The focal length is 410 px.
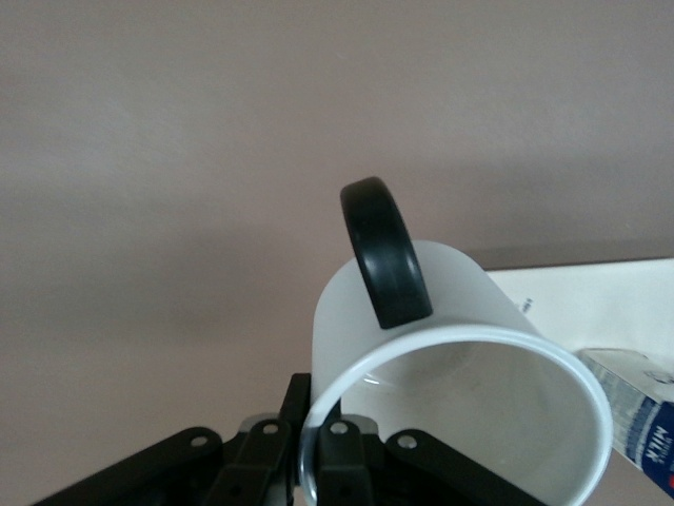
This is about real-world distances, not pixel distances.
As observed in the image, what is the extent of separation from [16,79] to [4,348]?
0.252 m

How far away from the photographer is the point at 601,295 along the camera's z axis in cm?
43.5

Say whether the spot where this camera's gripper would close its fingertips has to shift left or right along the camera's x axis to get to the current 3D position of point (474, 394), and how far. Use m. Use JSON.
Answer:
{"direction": "right", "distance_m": 0.073}

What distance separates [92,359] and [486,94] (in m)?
0.464

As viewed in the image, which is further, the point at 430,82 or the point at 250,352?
the point at 250,352

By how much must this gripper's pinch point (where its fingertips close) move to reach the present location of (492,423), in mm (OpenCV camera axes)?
(75, 9, 9)

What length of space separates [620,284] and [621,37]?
0.797ft

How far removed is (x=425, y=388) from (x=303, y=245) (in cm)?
22.1

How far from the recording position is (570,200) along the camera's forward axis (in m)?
0.411

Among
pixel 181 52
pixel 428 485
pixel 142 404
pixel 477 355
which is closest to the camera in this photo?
pixel 428 485

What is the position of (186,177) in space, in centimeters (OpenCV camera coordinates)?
(-14.1, -7.3, 37.5)

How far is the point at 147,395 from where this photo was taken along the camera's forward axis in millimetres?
421

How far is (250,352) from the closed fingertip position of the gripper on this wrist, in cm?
27.1

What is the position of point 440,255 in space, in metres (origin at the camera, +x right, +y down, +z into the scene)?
(0.041, -0.001, 0.169)

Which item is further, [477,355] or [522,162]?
[522,162]

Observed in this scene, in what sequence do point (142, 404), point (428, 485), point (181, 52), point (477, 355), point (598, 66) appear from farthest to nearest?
point (142, 404)
point (598, 66)
point (181, 52)
point (477, 355)
point (428, 485)

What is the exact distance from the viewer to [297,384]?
0.151 metres

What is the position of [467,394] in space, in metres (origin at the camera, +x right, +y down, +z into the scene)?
(0.060, 0.065, 0.193)

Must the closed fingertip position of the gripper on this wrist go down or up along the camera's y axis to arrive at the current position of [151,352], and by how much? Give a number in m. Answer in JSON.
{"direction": "down", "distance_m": 0.034}

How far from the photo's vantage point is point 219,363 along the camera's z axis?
0.420m

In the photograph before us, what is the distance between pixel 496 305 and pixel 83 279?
0.392 m

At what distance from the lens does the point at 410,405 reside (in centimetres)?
20.4

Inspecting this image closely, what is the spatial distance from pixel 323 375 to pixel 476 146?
1.074 ft

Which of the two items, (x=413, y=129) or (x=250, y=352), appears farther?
(x=250, y=352)

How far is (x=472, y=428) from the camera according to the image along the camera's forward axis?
17.9 centimetres

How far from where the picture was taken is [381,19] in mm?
357

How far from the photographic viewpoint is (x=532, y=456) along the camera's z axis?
0.151m
